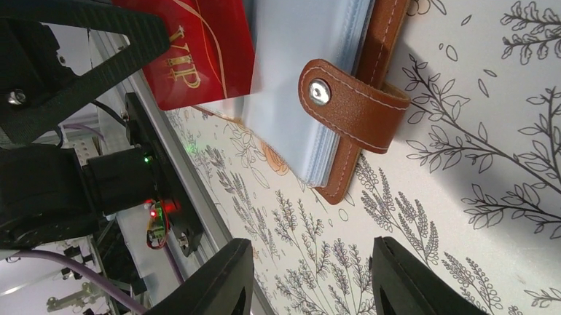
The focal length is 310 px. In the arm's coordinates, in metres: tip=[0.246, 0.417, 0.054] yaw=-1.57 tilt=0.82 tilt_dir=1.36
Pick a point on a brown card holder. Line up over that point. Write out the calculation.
Brown card holder: at (363, 110)
Going straight down, the gripper lands at: (399, 206)
Error right in the image ~ -0.003 m
Error up in the image ~ 0.040 m
Image right, in the arm's axes = (cos(yaw), sin(yaw)) = (cos(-1.57), sin(-1.57)) = (0.001, -1.000)
Image up, in the arm's axes = (-sin(yaw), cos(yaw)) = (1.000, 0.001)
Move = error right * image right + error up * image up = -0.003 * (0.001, -1.000) + 0.040 * (1.000, 0.001) = (0.040, 0.003) m
New position = tip + move = (0.246, 0.417) + (0.040, 0.003) = (0.286, 0.420) m
Distance to move = sqrt(0.040**2 + 0.003**2) = 0.040 m
Already lined up (within 0.02 m)? 0.040 >= 0.02, so no
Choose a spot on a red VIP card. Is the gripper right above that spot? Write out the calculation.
Red VIP card: at (200, 74)
Going straight down, the gripper lands at: (399, 206)
Error right in the image ~ -0.090 m
Error up in the image ~ 0.049 m
Image right, in the arm's axes = (cos(yaw), sin(yaw)) = (cos(-1.57), sin(-1.57)) = (0.001, -1.000)
Image up, in the arm's axes = (-sin(yaw), cos(yaw)) = (1.000, 0.001)
Move = error right * image right + error up * image up = -0.090 * (0.001, -1.000) + 0.049 * (1.000, 0.001) = (0.049, 0.090) m
New position = tip + move = (0.246, 0.417) + (0.049, 0.090) = (0.295, 0.507) m
Distance to move = sqrt(0.049**2 + 0.090**2) = 0.102 m
Lined up (within 0.02 m)? 0.102 >= 0.02, so no
